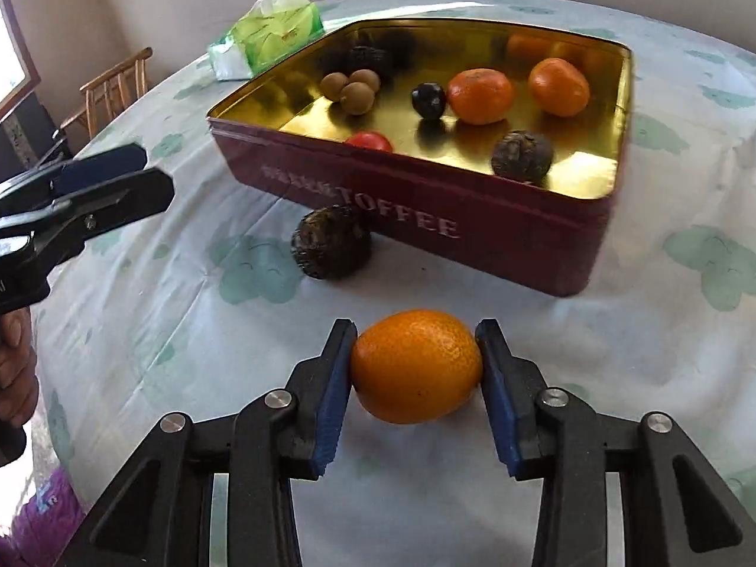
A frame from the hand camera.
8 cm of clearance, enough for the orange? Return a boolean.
True

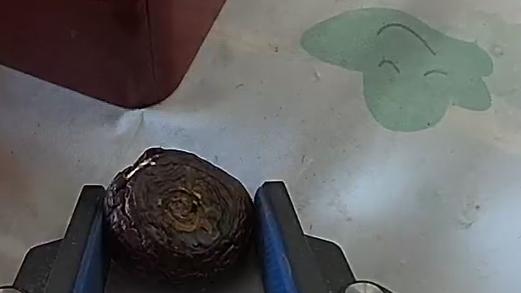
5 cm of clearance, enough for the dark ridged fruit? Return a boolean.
True

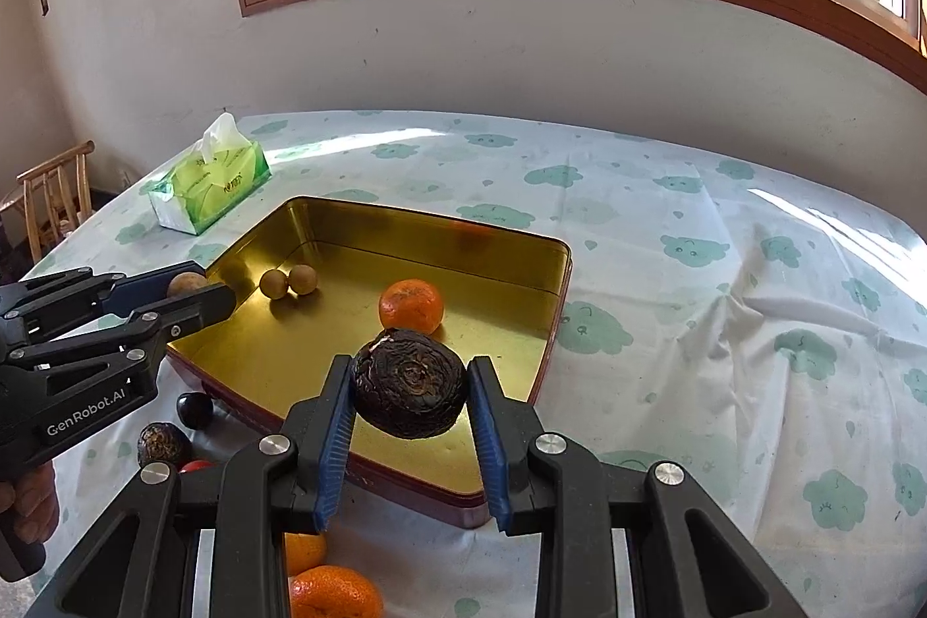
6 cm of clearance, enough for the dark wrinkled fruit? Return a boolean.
True

